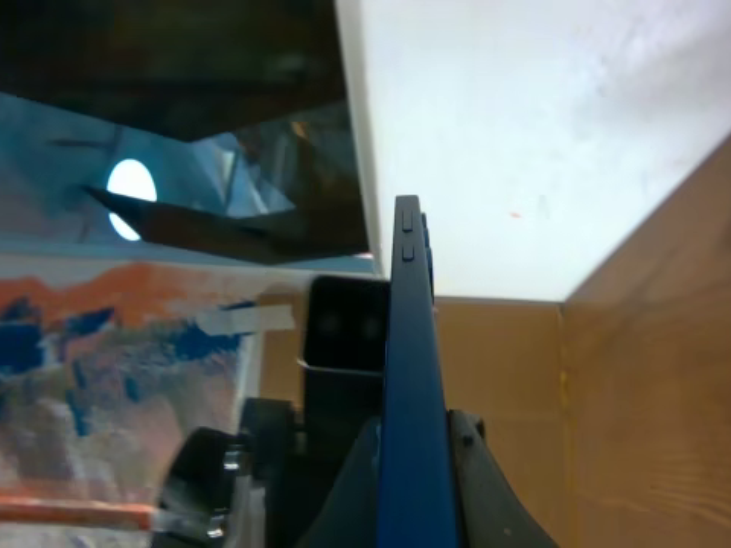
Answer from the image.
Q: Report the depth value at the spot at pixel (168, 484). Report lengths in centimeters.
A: Around 25.0 centimeters
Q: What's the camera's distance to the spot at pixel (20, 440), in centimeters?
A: Around 94.6 centimeters
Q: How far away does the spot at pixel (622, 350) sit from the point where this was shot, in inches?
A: Around 25.7 inches
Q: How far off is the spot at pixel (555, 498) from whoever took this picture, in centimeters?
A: Around 82.8 centimeters
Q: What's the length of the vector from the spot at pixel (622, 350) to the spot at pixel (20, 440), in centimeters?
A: Around 104.3 centimeters
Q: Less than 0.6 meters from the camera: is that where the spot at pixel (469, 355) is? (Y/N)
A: N
